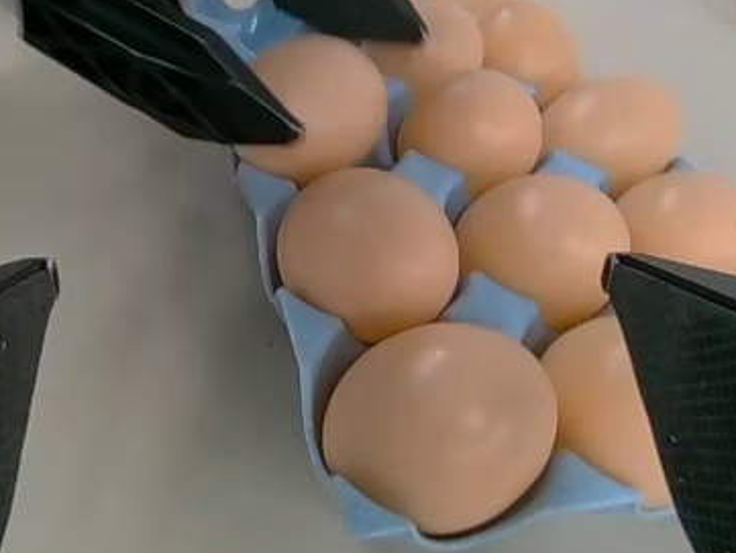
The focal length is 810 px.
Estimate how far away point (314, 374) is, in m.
0.176
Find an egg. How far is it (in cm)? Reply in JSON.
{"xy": [439, 423], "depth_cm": 16.2}
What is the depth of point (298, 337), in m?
0.182
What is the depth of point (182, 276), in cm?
23.2
